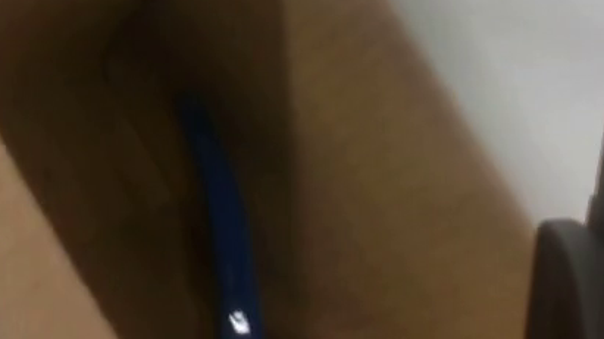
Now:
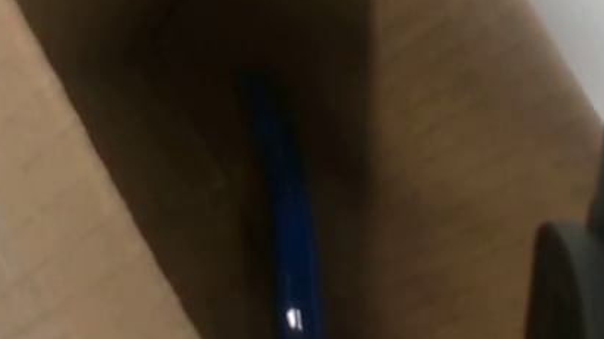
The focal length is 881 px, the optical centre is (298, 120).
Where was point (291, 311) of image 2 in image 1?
[232, 312]
